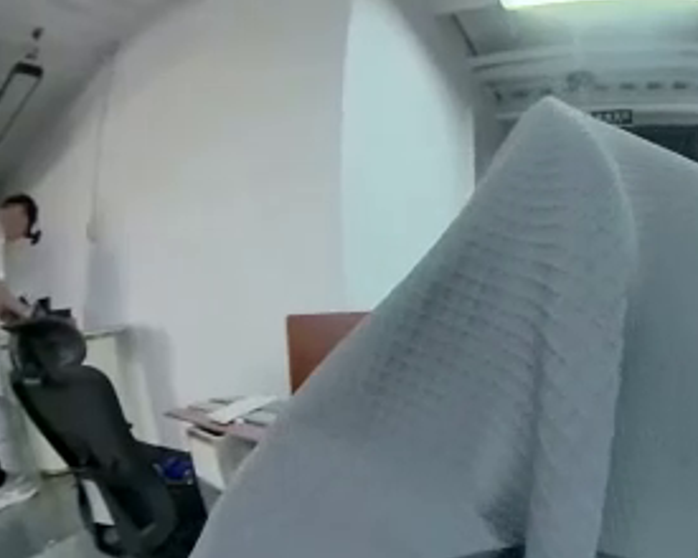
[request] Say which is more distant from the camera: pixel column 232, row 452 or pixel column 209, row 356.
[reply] pixel column 209, row 356
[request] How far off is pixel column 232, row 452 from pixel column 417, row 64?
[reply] about 191 cm
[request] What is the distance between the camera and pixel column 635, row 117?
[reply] about 281 cm
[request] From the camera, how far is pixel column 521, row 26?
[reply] about 234 cm
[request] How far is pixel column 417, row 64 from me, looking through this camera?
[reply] about 195 cm
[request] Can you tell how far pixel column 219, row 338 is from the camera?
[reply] about 181 cm
